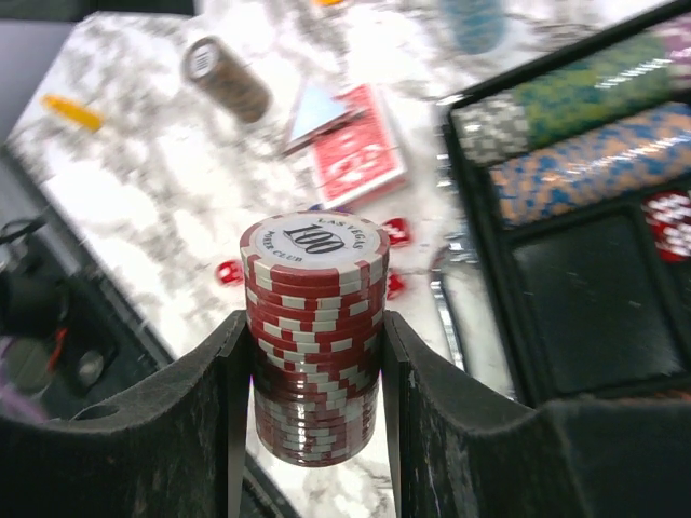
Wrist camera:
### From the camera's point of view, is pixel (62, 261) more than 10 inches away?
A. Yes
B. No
A

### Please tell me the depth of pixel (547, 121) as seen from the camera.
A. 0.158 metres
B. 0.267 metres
B

